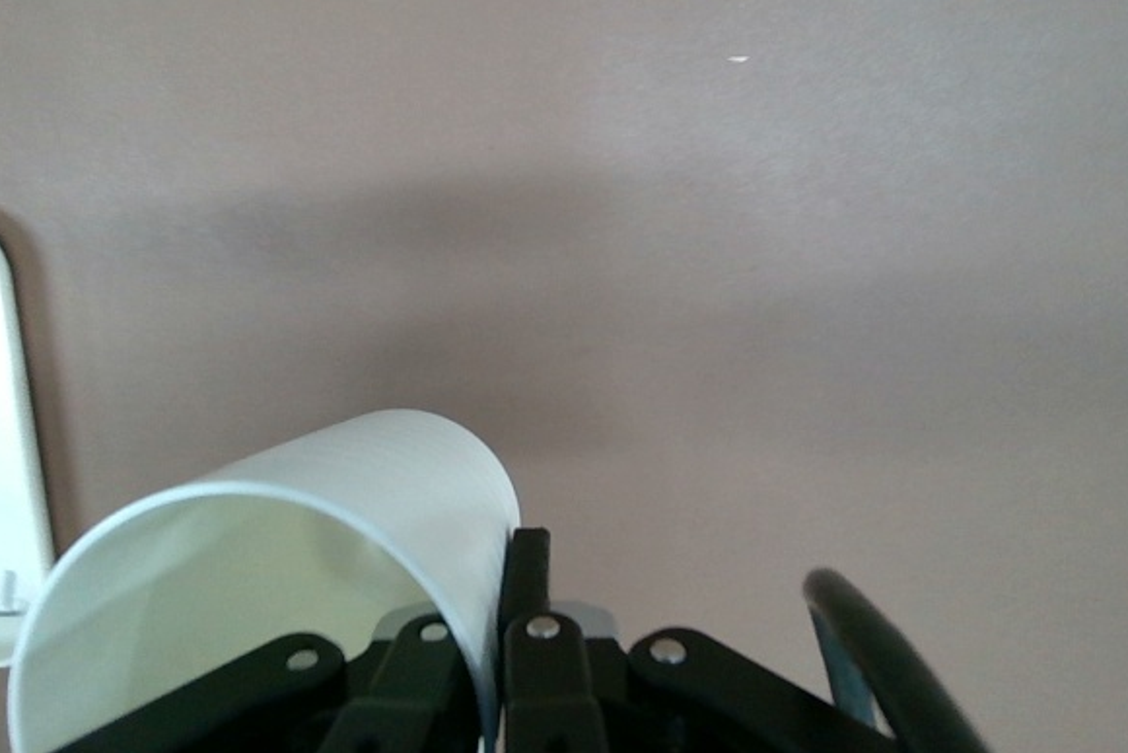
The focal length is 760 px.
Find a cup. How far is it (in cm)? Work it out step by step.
Pixel: (384, 512)
Opposite edges: (46, 588), (501, 576)
Apparent span = sqrt((501 - 46)^2 + (588 - 576)^2) = 455 px
True span: about 7.2 cm
Distance = focal length * true span / apparent span = 760 * 7.2 / 455 = 12.0 cm
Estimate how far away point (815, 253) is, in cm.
30.3
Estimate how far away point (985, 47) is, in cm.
28.4
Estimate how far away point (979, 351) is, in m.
0.302
